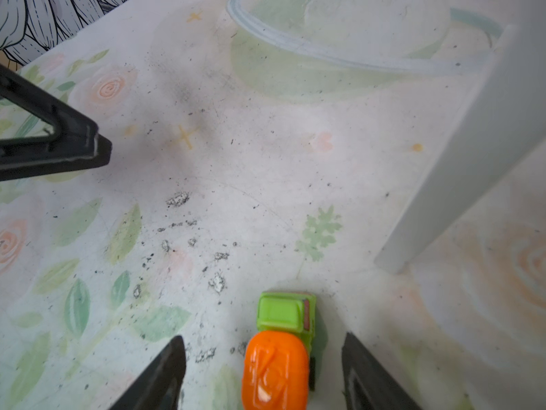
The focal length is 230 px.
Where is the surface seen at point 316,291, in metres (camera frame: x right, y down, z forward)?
(0.024, 0.045, 0.126)

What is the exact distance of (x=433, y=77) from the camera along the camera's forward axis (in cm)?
17.8

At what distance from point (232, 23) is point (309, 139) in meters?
0.19

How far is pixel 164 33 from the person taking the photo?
286 mm

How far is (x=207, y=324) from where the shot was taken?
0.13 metres

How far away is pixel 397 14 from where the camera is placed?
217 millimetres

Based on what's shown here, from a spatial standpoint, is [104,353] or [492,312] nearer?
[492,312]

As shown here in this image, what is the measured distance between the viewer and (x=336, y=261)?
0.13m

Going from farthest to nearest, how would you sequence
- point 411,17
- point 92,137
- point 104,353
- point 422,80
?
point 411,17 > point 422,80 > point 104,353 > point 92,137

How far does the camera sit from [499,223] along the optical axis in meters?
0.13

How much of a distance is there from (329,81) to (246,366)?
197 millimetres

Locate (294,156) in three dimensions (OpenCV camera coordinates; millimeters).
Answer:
(15, -32, 169)

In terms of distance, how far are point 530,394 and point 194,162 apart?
21.8 centimetres

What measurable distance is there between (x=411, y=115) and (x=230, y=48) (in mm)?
186

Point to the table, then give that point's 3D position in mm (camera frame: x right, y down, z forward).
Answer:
(226, 160), at (-37, -32, 180)

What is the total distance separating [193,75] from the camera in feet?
0.78

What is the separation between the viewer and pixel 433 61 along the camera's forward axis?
18.5 cm

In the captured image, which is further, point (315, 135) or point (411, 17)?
point (411, 17)

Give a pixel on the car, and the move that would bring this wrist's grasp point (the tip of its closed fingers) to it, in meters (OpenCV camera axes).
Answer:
(278, 354), offset (0.007, -0.002, -0.007)
